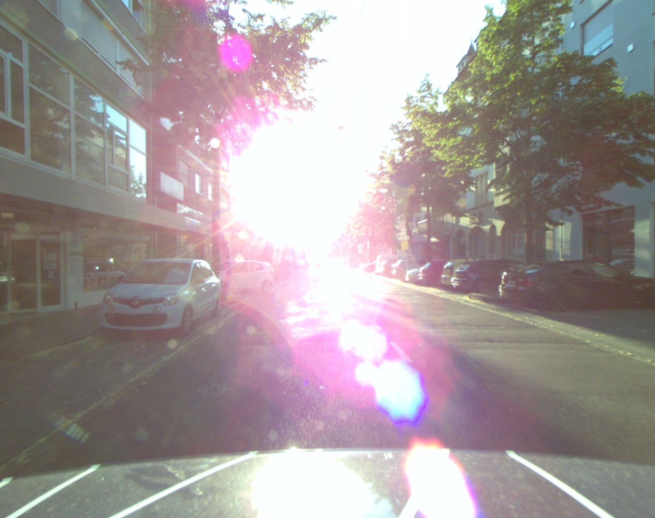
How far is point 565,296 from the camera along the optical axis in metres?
10.3

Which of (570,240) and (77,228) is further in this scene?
(570,240)

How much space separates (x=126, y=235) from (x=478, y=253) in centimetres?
2527

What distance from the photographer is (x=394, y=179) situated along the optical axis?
2469 centimetres

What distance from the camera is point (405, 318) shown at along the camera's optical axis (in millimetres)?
10112

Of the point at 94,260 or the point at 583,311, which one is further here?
the point at 94,260

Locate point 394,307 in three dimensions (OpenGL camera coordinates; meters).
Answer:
(2.19, -1.62, -12.41)

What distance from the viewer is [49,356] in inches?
239

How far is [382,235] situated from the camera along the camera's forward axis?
1799 inches

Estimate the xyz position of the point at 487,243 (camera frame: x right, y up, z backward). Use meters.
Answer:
(11.66, 1.14, -27.65)

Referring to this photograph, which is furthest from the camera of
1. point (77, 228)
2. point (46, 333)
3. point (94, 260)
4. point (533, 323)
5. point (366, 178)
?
point (366, 178)

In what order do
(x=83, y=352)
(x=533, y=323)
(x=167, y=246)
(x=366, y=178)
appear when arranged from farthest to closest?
(x=366, y=178) > (x=167, y=246) > (x=533, y=323) > (x=83, y=352)

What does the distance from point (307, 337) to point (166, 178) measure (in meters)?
11.8

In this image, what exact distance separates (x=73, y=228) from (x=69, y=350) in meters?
5.03

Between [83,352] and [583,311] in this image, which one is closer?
[83,352]

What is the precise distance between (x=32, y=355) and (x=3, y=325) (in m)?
3.47

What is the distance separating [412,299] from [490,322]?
17.0ft

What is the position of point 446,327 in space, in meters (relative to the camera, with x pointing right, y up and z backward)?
(2.80, -1.61, -8.87)

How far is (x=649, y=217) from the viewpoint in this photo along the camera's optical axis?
14168 millimetres

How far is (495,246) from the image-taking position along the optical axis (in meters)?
26.8

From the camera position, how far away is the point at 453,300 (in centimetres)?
1421

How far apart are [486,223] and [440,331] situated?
71.4 feet

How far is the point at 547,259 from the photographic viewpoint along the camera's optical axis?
2023cm
